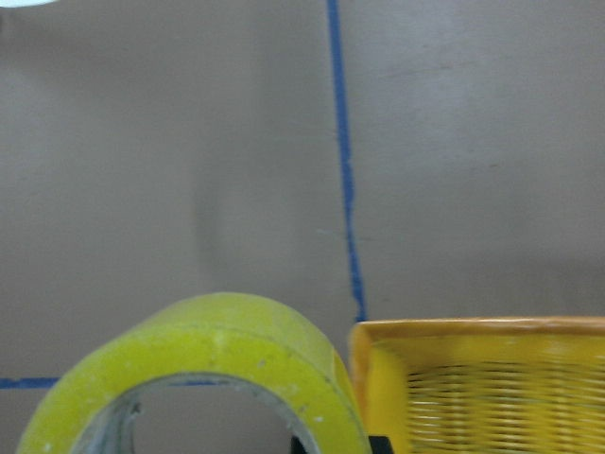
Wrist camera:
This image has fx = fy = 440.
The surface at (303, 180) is 0 cm above the table.
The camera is 36 cm above the table.
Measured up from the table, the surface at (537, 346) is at 4 cm.
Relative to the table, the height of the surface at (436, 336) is 6 cm.
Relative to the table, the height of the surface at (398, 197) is 0 cm.
